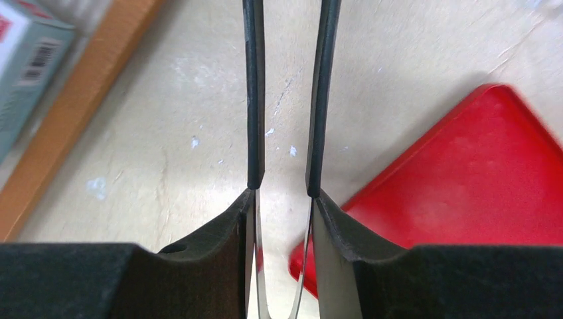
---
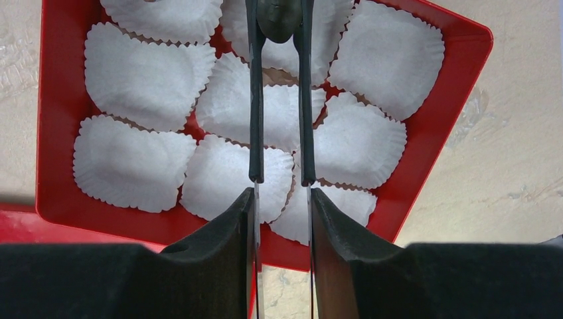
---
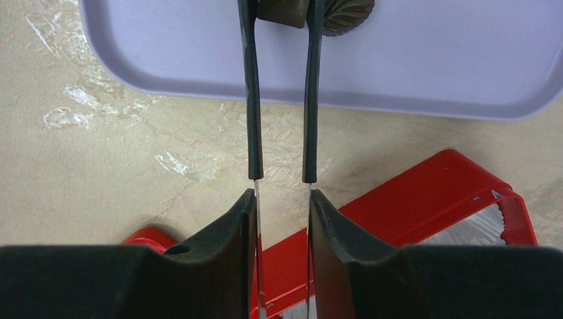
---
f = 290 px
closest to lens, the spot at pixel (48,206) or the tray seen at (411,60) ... The tray seen at (411,60)
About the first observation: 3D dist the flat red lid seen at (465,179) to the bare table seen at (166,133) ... 22 centimeters
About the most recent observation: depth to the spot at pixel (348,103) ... 19 centimeters
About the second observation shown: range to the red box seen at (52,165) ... 19 centimeters
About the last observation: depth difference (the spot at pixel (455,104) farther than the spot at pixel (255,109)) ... 7 centimeters
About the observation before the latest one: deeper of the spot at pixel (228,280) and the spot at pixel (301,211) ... The spot at pixel (301,211)
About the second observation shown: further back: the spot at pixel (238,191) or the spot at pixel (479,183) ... The spot at pixel (479,183)
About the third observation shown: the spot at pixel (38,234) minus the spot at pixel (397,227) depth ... 4 centimeters
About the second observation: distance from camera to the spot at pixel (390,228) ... 23 centimeters
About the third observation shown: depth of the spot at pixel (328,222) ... 10 centimeters
